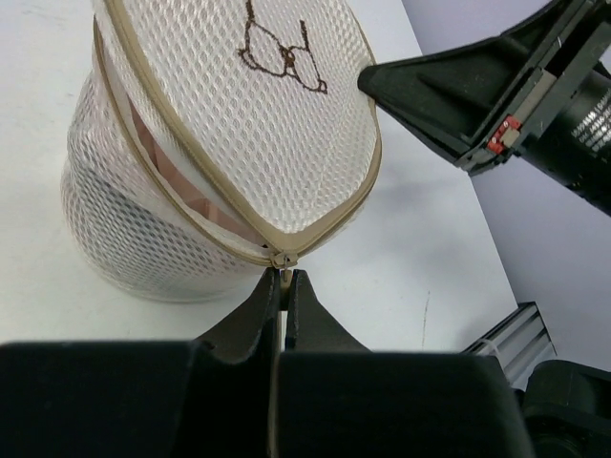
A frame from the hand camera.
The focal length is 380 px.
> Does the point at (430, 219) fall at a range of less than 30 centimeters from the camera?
No.
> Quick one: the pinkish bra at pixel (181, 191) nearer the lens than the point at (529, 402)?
Yes.
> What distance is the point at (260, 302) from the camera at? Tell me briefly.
About 10.5 centimeters.
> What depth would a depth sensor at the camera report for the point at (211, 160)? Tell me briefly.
Estimated at 12.7 centimeters.
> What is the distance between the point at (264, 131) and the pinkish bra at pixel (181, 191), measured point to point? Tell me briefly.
Around 3.9 centimeters, point to point.
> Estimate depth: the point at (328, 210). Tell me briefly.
Depth: 15.4 centimeters.
